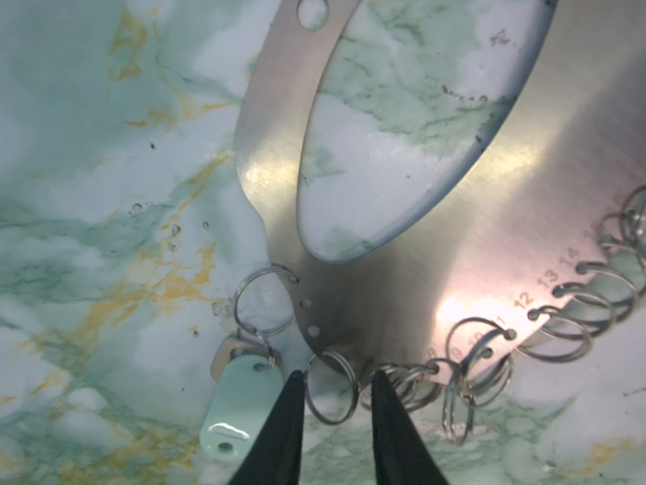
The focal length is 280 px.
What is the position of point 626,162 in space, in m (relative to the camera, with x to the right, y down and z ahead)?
(0.095, -0.023, 0.081)

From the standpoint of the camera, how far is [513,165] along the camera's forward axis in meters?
0.083

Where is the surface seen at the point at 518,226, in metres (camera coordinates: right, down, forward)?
(0.064, -0.005, 0.088)

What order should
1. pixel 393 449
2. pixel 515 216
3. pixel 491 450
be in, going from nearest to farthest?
pixel 393 449
pixel 515 216
pixel 491 450

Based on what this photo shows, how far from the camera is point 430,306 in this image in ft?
0.321

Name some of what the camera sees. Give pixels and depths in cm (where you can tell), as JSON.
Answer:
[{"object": "keyring", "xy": [355, 385]}, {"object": "light-green key", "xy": [240, 408], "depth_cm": 10.2}]

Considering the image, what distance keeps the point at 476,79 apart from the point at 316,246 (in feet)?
0.222

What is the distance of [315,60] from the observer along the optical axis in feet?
0.259

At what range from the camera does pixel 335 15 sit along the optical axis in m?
0.076

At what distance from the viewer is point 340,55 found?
78 millimetres

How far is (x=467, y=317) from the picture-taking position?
98mm

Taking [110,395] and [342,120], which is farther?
[110,395]

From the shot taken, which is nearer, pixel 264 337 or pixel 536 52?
pixel 536 52

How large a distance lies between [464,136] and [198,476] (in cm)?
16.2

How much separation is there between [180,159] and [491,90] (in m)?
0.098

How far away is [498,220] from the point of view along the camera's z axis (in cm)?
8.8

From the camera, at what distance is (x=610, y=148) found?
80mm

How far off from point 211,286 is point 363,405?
7.2 cm
